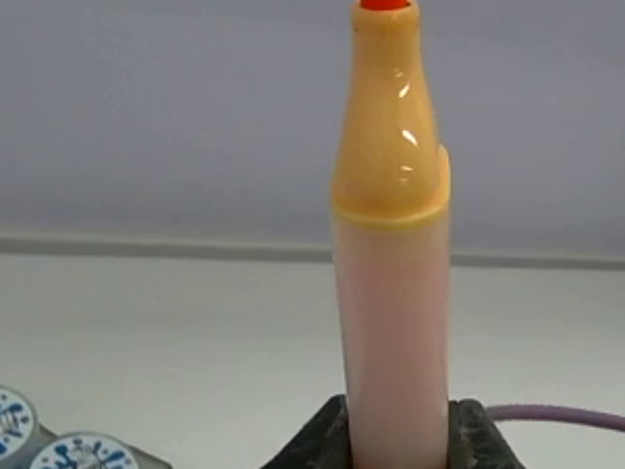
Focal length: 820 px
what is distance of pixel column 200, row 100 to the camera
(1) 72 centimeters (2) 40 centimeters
1
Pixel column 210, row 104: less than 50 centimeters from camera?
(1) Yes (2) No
2
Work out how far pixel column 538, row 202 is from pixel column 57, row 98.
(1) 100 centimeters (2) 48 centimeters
2
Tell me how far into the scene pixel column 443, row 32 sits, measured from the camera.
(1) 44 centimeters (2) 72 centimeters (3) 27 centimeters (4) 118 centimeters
2
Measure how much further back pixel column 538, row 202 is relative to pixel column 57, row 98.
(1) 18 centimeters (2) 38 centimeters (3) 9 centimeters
1
